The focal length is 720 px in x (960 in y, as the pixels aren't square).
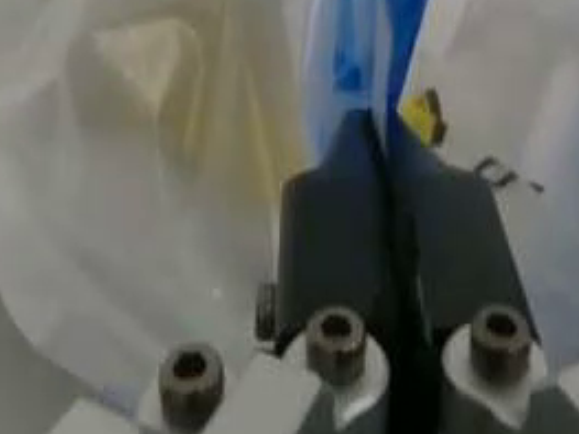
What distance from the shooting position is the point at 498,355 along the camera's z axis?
0.081 meters

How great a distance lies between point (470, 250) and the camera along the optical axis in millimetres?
103

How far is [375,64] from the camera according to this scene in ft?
0.432

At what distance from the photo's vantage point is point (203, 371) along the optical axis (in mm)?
89
